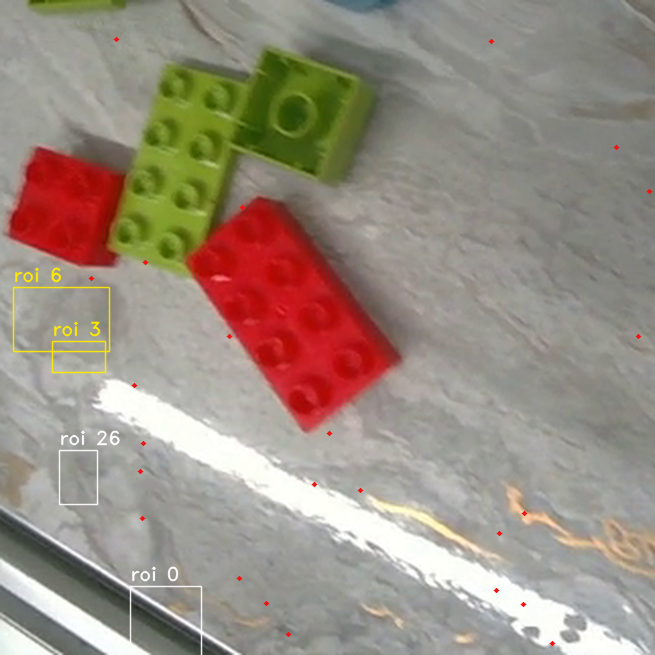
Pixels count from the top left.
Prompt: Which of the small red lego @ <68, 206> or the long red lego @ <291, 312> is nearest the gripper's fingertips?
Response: The long red lego.

